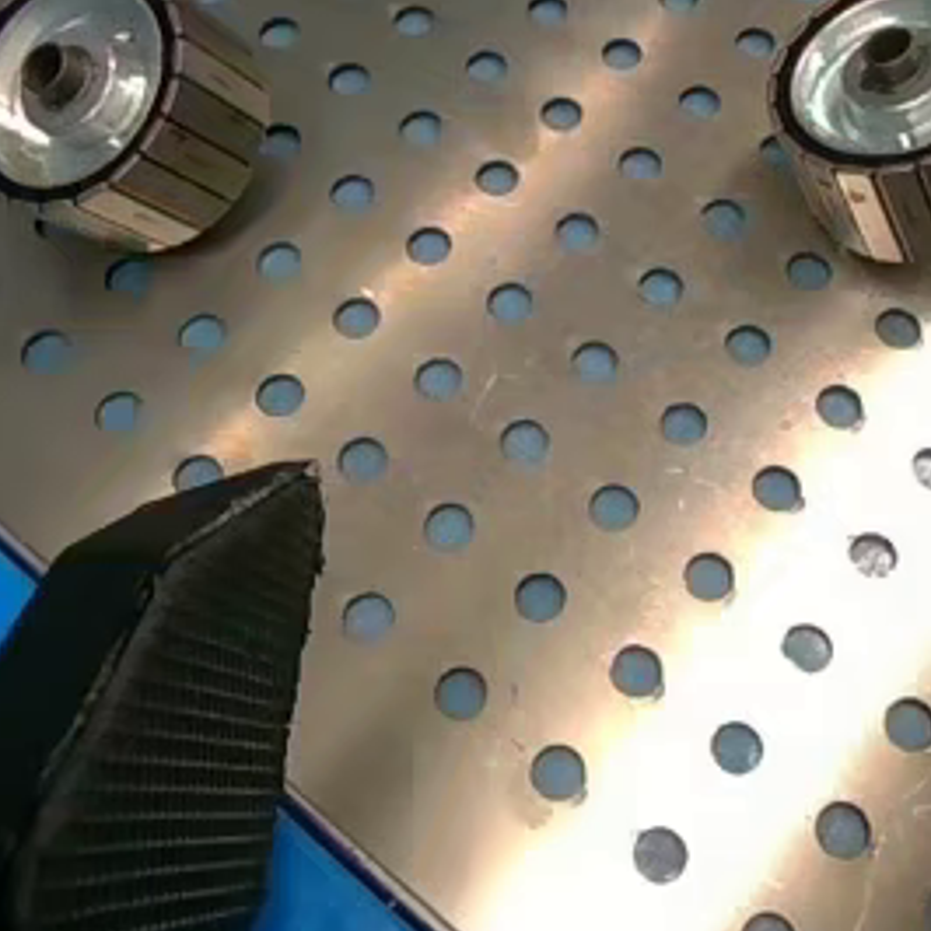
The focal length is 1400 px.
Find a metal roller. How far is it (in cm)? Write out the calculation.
Location: (120, 113)
Opposite edges: (46, 221), (180, 8)
Size in pixels = √((180 − 46)² + (221 − 8)²) = 252 px
Real size ≈ 4.0 cm
Distance from the camera = focal length × real size / size in pixels = 1400 × 4.0 / 252 = 22.2 cm
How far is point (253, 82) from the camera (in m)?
0.237
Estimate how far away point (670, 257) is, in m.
0.233
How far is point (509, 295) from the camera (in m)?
0.231
